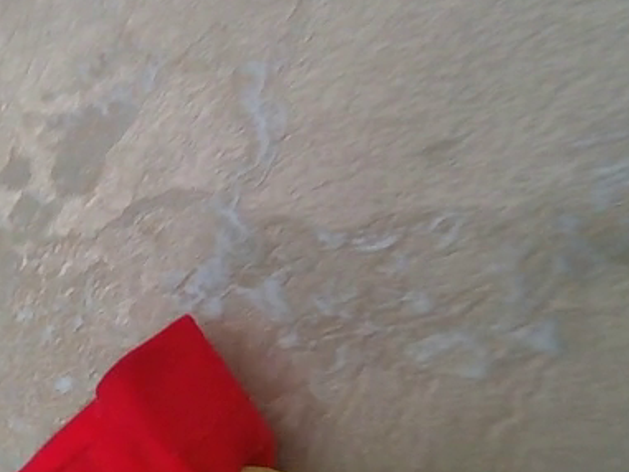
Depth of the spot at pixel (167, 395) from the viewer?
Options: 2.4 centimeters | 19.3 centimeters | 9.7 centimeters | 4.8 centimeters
9.7 centimeters
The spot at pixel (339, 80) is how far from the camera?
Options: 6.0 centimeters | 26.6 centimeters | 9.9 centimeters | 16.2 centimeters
9.9 centimeters
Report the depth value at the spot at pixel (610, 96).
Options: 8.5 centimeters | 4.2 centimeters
8.5 centimeters
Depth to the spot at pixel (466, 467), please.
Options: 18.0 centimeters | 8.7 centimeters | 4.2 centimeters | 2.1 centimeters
8.7 centimeters
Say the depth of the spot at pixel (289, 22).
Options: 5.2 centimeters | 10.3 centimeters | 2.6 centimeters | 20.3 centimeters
10.3 centimeters
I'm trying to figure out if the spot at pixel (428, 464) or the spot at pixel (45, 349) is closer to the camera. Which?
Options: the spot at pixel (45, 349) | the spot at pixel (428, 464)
the spot at pixel (428, 464)
